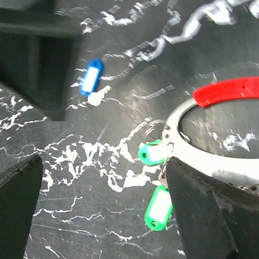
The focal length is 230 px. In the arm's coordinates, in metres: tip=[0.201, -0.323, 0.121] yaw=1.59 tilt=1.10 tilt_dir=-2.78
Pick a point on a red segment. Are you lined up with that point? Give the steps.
Red segment: pixel (250, 91)
Spot straight below the gripper: (160, 159)
Offset right in the image: about 0.080 m
Offset up in the image: about 0.056 m
Image right, in the arm's axes = (cos(yaw), sin(yaw)) = (cos(1.59), sin(1.59)) = (-0.019, 1.000)
Image up, in the arm's axes = (-sin(yaw), cos(yaw)) = (-1.000, -0.019)
Move = offset right * image right + offset up * image up = 0.080 * (-0.019, 1.000) + 0.056 * (-1.000, -0.019) = (-0.058, 0.079) m
Target = tip + move = (0.201, -0.323) + (-0.058, 0.079) = (0.143, -0.244) m
Length of the move = sqrt((-0.058)^2 + 0.079^2) = 0.098 m
Lined up (within 0.02 m)? 0.098 >= 0.02, so no
